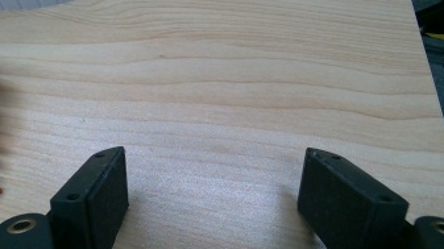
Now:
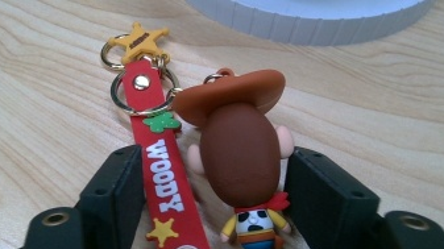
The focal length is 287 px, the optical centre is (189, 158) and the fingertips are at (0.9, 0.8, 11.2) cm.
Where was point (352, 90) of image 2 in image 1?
[75, 32]
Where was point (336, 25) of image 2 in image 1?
out of view
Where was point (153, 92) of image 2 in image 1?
out of view
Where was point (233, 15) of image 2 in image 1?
out of view
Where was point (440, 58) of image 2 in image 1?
out of view
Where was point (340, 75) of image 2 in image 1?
[66, 24]
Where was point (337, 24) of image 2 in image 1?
out of view
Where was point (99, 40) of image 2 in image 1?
out of view
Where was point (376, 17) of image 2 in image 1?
out of view
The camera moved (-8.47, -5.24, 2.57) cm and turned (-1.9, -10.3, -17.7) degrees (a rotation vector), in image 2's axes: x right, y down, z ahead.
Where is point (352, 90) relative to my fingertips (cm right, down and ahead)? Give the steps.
Same point in image 1: (75, 32)
Lens distortion: small
Without the rotation = (75, 32) rotated by (1.9, 10.3, 17.7) degrees = (172, 6)
Parallax in x = 172 - 352 = -180 px
Pixels from centre = 172 - 189 = -17 px
Depth = (focal length × move right - pixels from centre × move ahead) / parallax = (287 × (-8.47) - (-17) × 2.57) / (-180) = (-2430.89 - (-43.69)) / (-180) = -2387.2 / (-180) = 13.3 cm
Right of the camera = (x - centre x) × depth / focal length = (352 - 189) × 13.3 / 287 = 7.6 cm
Down from the camera = (y - centre y) × depth / focal length = (90 - 158) × 13.3 / 287 = -3.2 cm
From the fingertips = (right, down, depth) - fingertips = (7.6, -3.2, 13.3) - (0.9, 0.8, 11.2) = (6.7, -4.0, 2.1) cm
Would the fingertips close on that exact spot? no
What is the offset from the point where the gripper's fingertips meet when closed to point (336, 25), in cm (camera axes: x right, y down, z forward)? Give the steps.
Same point in image 1: out of view, so can't triangulate
Estimated depth ≈ 13.4 cm
Right of the camera = (x - centre x) × depth / focal length = (336 - 189) × 13.4 / 287 = 6.9 cm
Down from the camera = (y - centre y) × depth / focal length = (25 - 158) × 13.4 / 287 = -6.2 cm
From the fingertips = (right, down, depth) - fingertips = (6.9, -6.2, 13.4) - (0.9, 0.8, 11.2) = (6.0, -7.0, 2.2) cm
Would the fingertips close on that exact spot? no
